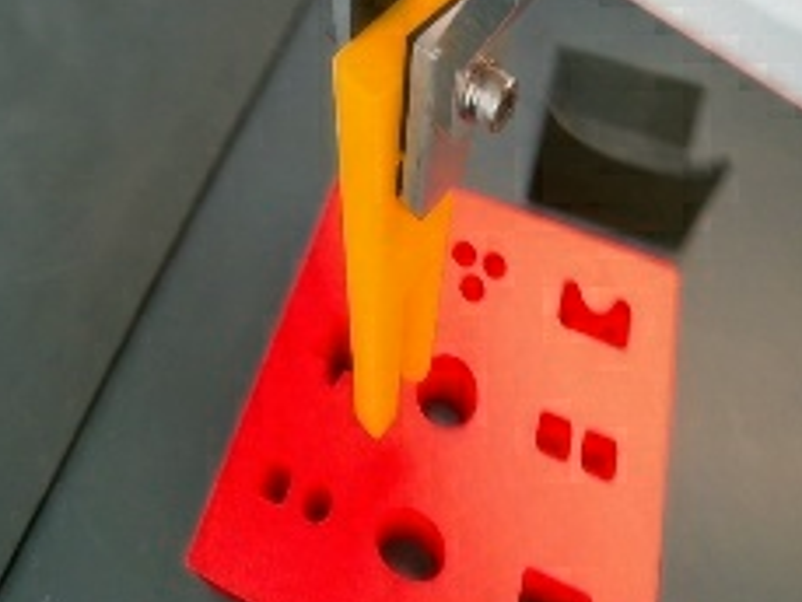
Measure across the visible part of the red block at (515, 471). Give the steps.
True span ≈ 22.6 cm
Endpoints: (260, 379), (659, 524)
Apparent span = √((659 - 260)² + (524 - 379)²) = 425 px
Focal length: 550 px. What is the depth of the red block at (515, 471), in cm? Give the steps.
Distance = focal length · true span / apparent span = 550 · 22.6 / 425 = 29.2 cm
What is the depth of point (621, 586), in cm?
27.3
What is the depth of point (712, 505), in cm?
33.4
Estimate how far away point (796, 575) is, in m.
0.316
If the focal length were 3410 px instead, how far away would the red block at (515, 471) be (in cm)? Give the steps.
Distance = focal length · true span / apparent span = 3410 · 22.6 / 425 = 181.3 cm
